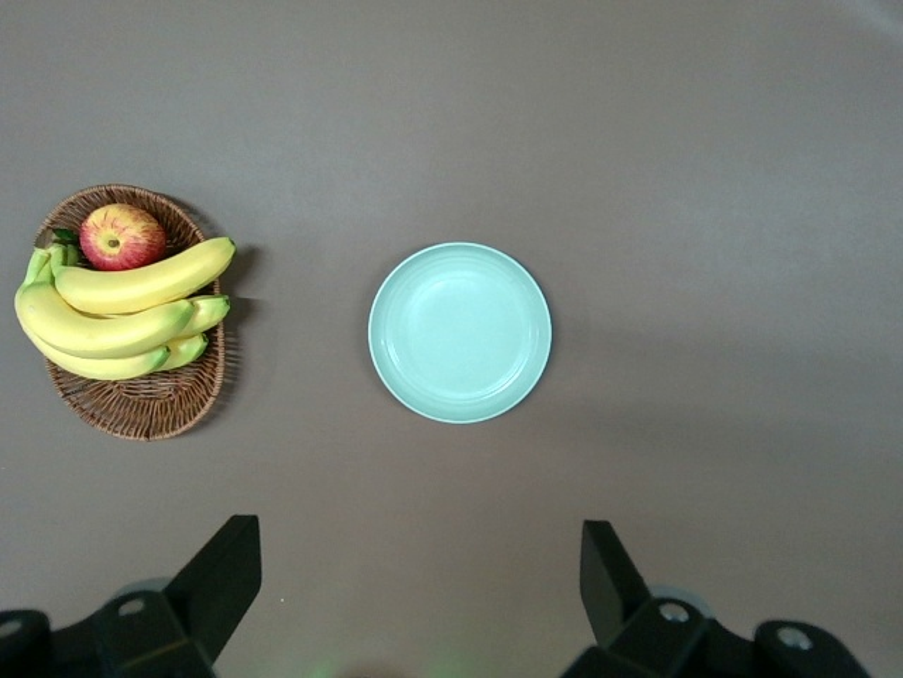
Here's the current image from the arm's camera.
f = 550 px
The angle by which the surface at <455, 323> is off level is 1 degree.
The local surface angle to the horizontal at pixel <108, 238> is 11 degrees.
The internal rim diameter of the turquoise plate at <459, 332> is 18cm.
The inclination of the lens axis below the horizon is 81 degrees.
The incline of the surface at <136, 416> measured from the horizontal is 41 degrees.
